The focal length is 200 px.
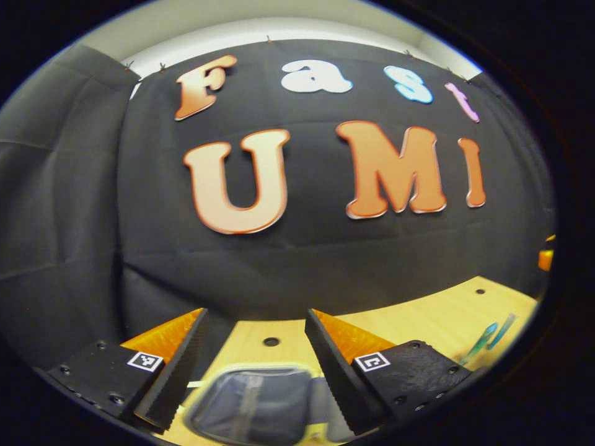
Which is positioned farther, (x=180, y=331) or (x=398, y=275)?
(x=398, y=275)

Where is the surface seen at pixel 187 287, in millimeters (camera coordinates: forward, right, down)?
(605, -391, 273)

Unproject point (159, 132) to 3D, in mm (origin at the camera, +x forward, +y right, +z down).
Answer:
(544, -499, -403)

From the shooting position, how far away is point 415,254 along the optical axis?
24.58 inches

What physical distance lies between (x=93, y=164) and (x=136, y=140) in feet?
0.699

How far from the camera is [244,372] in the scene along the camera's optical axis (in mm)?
328

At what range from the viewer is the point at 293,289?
0.641 m

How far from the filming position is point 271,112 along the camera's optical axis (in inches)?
21.51

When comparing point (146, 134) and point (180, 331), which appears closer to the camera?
point (180, 331)

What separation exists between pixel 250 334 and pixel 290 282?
10.57 inches

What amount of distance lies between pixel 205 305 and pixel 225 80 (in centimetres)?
99.5

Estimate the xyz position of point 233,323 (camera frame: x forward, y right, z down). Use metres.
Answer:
(0.674, -0.236, 0.461)

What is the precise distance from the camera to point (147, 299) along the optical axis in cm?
54.4

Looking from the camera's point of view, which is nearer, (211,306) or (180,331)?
(180,331)

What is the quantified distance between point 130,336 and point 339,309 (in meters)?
0.837

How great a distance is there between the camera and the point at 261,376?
1.044 feet

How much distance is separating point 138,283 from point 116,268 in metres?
0.114

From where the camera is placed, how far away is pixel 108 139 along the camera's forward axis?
1.518ft

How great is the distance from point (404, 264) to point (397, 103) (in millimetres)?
644

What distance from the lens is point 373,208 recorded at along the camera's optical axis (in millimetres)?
581

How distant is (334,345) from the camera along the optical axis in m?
0.091
